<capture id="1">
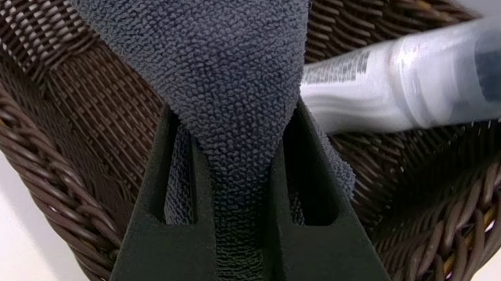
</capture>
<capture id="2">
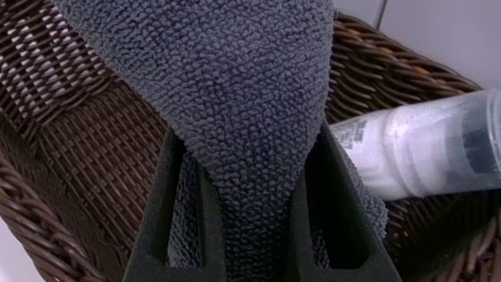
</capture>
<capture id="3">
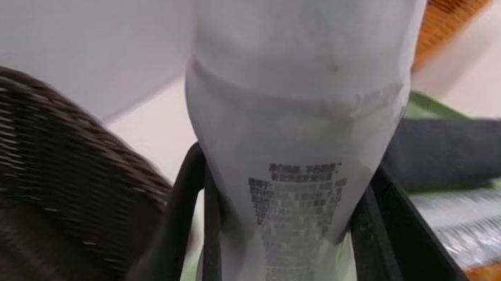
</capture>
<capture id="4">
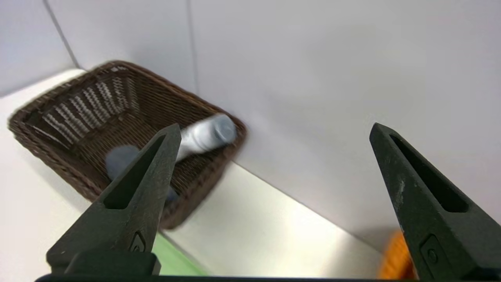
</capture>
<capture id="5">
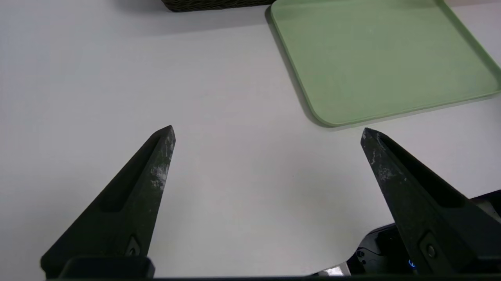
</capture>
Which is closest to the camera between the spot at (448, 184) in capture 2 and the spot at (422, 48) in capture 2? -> spot at (448, 184) in capture 2
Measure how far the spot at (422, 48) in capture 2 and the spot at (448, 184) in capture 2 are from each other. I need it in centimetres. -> 8.1
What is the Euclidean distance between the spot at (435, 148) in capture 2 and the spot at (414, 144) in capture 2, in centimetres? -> 0.8
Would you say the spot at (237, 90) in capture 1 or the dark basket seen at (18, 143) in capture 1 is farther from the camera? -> dark basket seen at (18, 143) in capture 1
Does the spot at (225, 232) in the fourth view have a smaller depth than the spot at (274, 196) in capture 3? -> nope
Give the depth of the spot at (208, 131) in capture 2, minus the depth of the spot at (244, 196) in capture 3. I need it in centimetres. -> -3.2
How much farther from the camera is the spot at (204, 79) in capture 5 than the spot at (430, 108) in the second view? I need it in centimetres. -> 15.8
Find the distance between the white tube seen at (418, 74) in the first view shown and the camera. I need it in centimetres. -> 18.6
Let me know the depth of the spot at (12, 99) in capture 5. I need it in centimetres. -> 33.0
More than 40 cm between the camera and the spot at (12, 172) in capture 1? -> nope
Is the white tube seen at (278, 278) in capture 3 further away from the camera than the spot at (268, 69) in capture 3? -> yep
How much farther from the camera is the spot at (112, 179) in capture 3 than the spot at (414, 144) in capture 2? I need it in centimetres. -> 4.4
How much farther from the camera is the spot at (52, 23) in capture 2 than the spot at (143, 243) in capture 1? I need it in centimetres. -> 24.5
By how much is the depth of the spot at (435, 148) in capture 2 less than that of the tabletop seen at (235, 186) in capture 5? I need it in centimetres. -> 10.1
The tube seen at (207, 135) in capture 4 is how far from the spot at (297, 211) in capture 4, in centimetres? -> 19.0
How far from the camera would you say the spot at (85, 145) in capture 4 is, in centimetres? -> 42.5
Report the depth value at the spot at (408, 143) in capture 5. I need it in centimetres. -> 37.0
